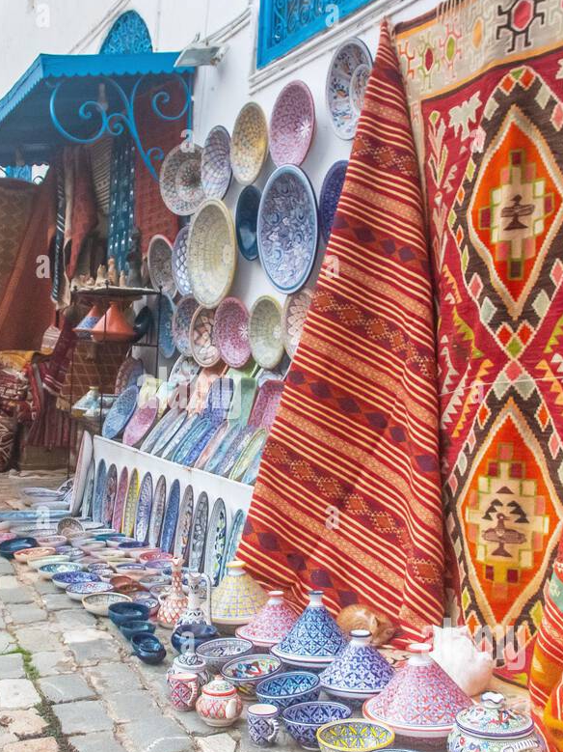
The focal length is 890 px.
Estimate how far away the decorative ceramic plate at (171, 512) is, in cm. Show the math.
Edge pixels: (175, 479), (166, 552)
True size ≈ 35.3 cm
Apparent size = √((175 - 166)² + (552 - 479)²) = 74 px
Distance from the camera = focal length · true size / apparent size = 890 · 35.3 / 74 = 424.6 cm
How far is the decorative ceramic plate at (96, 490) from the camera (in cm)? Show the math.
Edge pixels: (103, 459), (94, 520)
True size ≈ 36.4 cm
Apparent size = √((103 - 94)² + (520 - 459)²) = 62 px
Distance from the camera = focal length · true size / apparent size = 890 · 36.4 / 62 = 522.5 cm
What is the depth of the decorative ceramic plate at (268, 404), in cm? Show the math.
Edge pixels: (273, 379), (259, 428)
True size ≈ 22.4 cm
Apparent size = √((273 - 259)² + (428 - 379)²) = 51 px
Distance from the camera = focal length · true size / apparent size = 890 · 22.4 / 51 = 390.9 cm
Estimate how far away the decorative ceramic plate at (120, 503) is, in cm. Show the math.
Edge pixels: (124, 468), (115, 530)
True size ≈ 34.6 cm
Apparent size = √((124 - 115)² + (530 - 468)²) = 63 px
Distance from the camera = focal length · true size / apparent size = 890 · 34.6 / 63 = 488.8 cm
